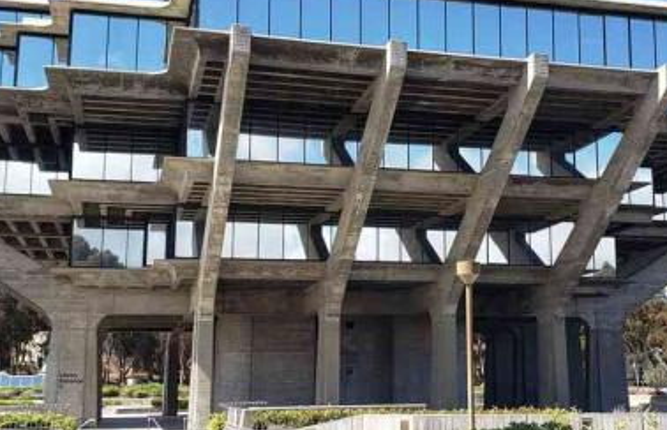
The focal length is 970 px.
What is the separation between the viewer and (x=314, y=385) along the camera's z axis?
156 ft

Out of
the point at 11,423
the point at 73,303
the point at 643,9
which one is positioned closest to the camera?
the point at 11,423

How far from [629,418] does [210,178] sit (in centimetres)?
1754

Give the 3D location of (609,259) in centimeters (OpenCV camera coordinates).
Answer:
(1307, 212, 4601)

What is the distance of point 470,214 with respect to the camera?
39.4m

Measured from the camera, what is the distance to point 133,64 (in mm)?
37194

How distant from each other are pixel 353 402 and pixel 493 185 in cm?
1777

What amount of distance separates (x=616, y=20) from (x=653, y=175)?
48.9 ft

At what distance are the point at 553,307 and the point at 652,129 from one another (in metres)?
10.7

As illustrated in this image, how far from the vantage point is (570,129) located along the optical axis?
42.4 m

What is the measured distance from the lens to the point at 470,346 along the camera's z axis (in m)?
21.0

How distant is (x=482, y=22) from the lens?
36718 millimetres

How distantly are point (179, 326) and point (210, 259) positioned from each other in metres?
14.8

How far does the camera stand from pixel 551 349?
45718 mm

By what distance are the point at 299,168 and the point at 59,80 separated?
9.56m

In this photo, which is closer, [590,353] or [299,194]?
[299,194]

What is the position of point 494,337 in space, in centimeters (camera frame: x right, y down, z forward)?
(908, 686, 5506)

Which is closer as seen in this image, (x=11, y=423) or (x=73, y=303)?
(x=11, y=423)

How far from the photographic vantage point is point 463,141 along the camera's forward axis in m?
41.2

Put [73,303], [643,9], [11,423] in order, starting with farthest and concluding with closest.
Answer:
[73,303], [643,9], [11,423]

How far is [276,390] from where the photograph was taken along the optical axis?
47.2 meters

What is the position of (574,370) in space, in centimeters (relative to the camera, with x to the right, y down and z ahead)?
(1290, 833, 5249)

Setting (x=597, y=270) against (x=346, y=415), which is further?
(x=597, y=270)
